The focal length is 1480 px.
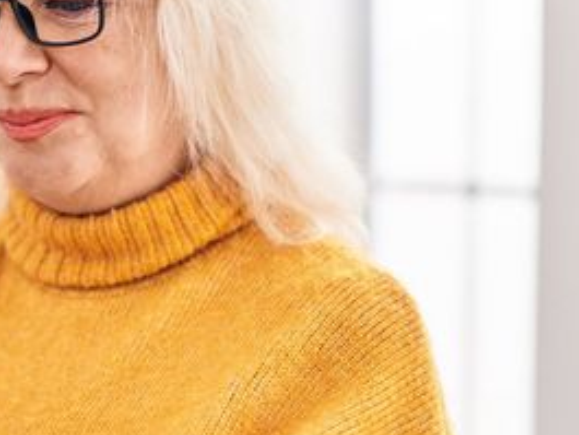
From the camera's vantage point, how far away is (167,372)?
110 cm

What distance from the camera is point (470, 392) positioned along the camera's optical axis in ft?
11.6

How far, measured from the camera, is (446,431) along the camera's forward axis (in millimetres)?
1060

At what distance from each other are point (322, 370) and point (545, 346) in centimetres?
196

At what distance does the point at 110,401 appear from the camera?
1108 millimetres

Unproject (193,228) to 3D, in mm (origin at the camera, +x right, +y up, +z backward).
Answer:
(-76, -9, -1165)

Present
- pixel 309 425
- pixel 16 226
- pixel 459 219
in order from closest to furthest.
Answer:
pixel 309 425 < pixel 16 226 < pixel 459 219

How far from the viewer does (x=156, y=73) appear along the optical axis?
3.72 ft

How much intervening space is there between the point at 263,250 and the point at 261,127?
4.0 inches

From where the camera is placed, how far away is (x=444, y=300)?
3.65 metres

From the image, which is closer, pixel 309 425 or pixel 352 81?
pixel 309 425

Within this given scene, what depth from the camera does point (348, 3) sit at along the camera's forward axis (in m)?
3.98

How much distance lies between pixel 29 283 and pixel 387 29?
2730 mm

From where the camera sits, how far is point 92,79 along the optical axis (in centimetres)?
111

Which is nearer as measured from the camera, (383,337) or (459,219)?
(383,337)

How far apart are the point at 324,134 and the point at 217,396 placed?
280 millimetres

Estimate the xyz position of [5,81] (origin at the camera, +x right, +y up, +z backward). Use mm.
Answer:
(-214, 103, -1102)

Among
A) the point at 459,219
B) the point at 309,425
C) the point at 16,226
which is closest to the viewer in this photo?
the point at 309,425

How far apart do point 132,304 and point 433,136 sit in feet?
8.40

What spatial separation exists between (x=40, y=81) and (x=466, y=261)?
2.53 meters

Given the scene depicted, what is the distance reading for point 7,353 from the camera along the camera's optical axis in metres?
1.21

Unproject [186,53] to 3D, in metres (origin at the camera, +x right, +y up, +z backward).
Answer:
(-0.08, 0.12, -1.12)

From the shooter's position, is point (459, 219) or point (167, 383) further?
point (459, 219)
